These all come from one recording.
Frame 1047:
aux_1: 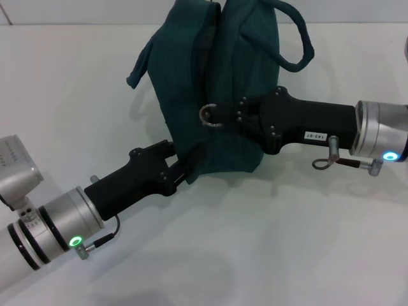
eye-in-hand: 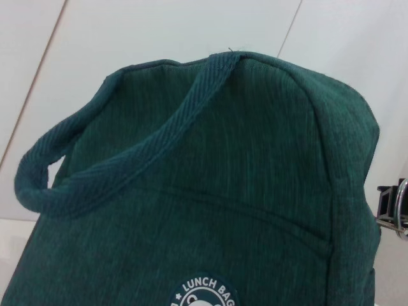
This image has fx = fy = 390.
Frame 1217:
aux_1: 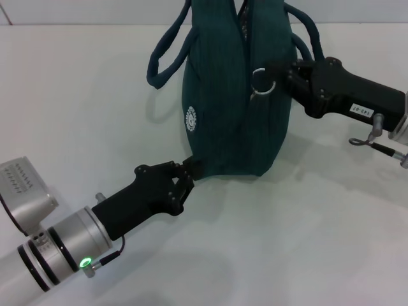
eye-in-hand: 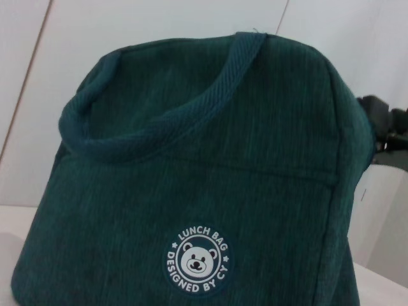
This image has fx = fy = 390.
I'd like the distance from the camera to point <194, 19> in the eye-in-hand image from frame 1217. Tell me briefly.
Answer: That's 52.3 cm.
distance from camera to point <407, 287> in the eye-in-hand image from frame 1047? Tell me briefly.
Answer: 130.8 cm or so.
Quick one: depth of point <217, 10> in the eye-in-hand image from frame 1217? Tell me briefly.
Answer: Roughly 54.6 cm.
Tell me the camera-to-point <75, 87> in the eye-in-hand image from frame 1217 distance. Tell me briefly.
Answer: Depth: 43.9 cm.
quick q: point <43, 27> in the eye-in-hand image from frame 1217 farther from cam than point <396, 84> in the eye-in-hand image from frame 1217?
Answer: no
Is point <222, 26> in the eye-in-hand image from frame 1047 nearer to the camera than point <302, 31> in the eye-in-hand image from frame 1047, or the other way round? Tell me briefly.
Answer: Looks like point <222, 26> in the eye-in-hand image from frame 1047.
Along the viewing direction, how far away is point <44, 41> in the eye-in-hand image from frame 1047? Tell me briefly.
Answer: Looks like 38.3 cm.
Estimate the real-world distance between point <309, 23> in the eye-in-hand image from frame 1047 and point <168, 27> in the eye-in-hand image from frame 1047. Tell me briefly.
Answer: Roughly 32.0 cm in a straight line.
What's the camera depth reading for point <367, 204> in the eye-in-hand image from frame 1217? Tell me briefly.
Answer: Estimated at 121.3 cm.
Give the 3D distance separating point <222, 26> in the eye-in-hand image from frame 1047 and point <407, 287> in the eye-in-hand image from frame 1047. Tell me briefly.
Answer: Straight line: 118.8 cm.
